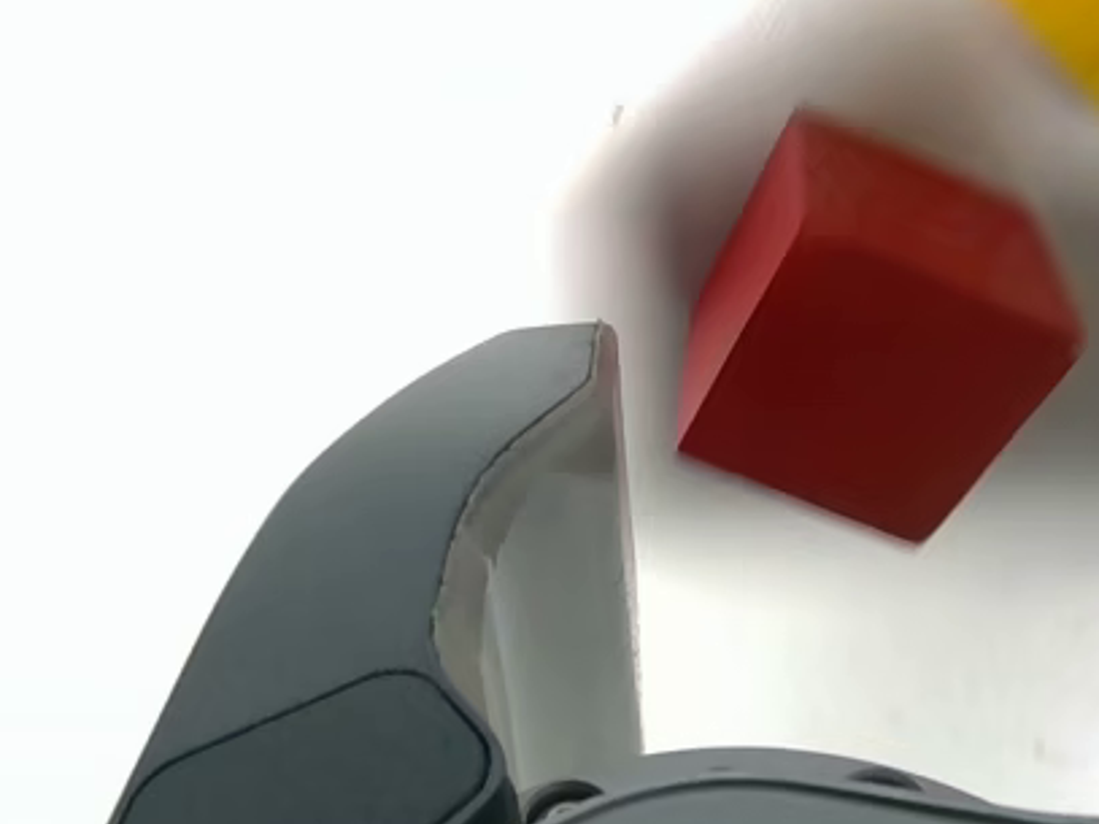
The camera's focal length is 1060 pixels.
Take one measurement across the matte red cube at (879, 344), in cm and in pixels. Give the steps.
Physical span ≈ 5.2 cm
Edges: (811, 500), (954, 177)
Apparent span = sqrt((954 - 811)^2 + (500 - 177)^2) = 353 px
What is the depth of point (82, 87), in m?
0.170
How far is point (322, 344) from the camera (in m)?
0.194
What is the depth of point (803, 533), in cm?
20.5
